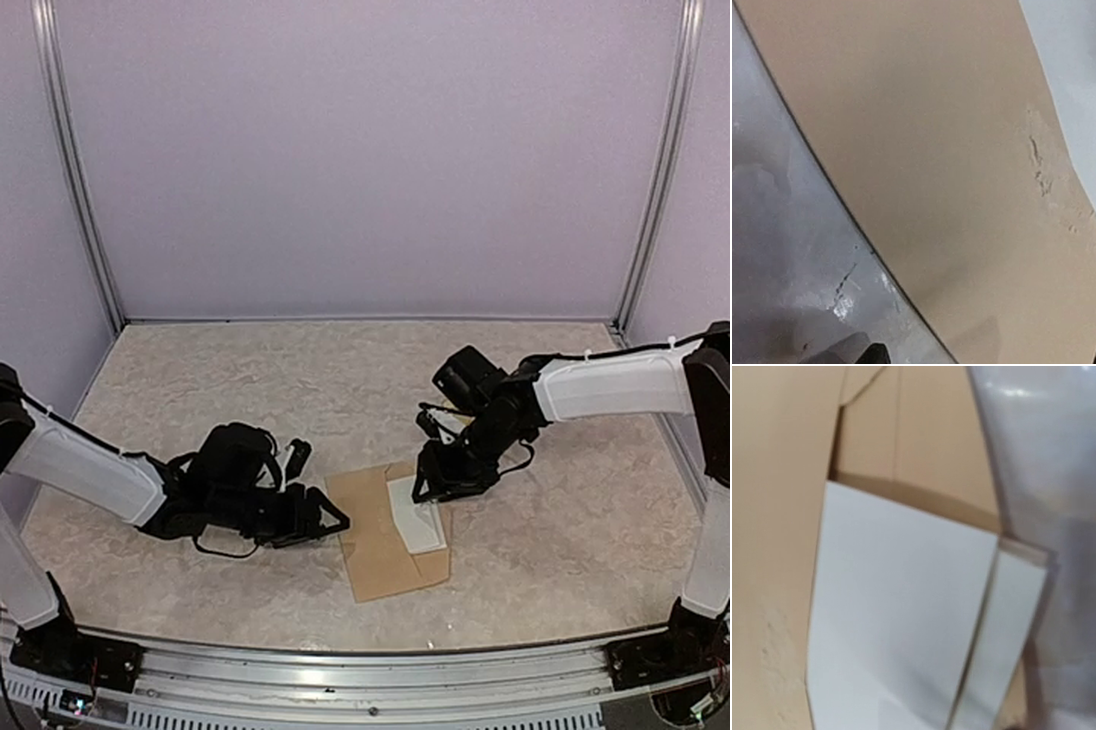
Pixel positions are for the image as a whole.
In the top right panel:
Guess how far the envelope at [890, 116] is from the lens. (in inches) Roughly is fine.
4
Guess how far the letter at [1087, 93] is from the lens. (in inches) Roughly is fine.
7
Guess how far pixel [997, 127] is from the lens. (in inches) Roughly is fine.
5
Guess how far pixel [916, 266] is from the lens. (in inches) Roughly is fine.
5
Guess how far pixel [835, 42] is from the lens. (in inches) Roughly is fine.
4
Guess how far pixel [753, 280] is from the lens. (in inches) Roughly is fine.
4
